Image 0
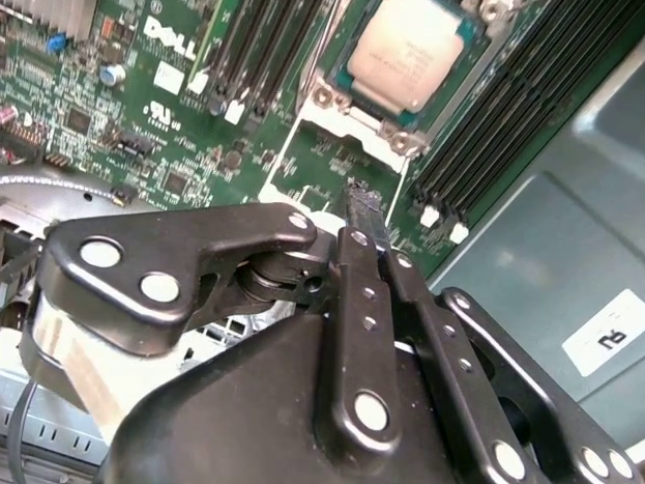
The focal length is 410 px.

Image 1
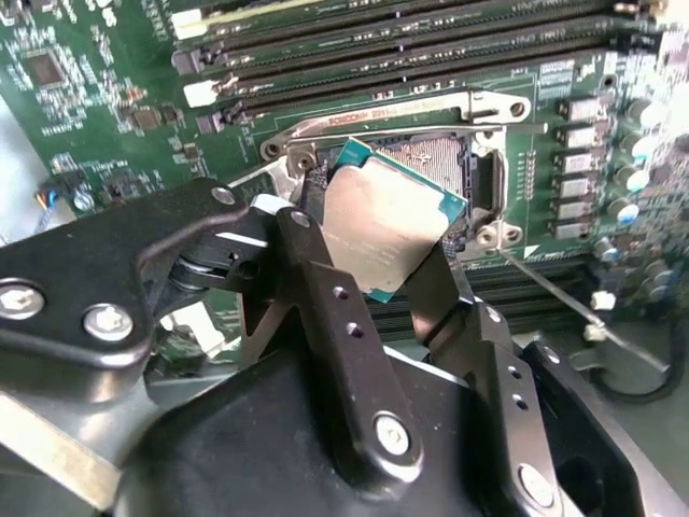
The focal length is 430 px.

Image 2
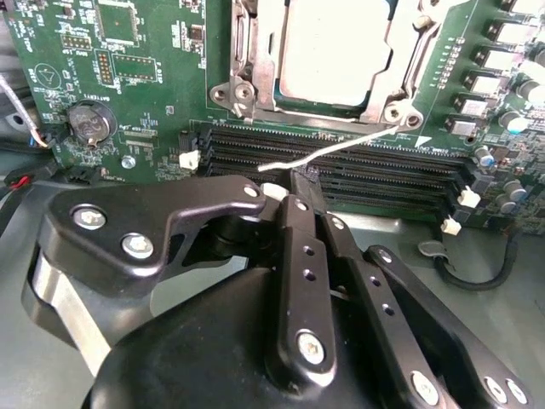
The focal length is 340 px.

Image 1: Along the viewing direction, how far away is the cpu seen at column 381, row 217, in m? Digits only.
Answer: 0.144
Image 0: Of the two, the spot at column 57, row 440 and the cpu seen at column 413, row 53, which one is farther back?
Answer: spot at column 57, row 440
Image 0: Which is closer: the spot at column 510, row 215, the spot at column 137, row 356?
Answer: spot at column 137, row 356
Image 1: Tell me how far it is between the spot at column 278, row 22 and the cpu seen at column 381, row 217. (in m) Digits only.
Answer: 0.073
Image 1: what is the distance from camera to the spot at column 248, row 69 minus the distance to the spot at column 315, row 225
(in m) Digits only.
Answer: 0.034
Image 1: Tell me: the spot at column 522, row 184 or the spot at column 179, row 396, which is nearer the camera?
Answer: spot at column 522, row 184
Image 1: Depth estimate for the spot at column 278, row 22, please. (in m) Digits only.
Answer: 0.139
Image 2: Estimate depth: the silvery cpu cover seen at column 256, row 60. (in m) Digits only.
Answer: 0.143
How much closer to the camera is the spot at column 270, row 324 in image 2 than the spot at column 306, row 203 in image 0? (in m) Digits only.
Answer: 0.169
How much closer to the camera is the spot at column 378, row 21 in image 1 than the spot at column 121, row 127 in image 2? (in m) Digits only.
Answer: 0.039
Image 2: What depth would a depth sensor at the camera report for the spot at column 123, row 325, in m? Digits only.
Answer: 0.067
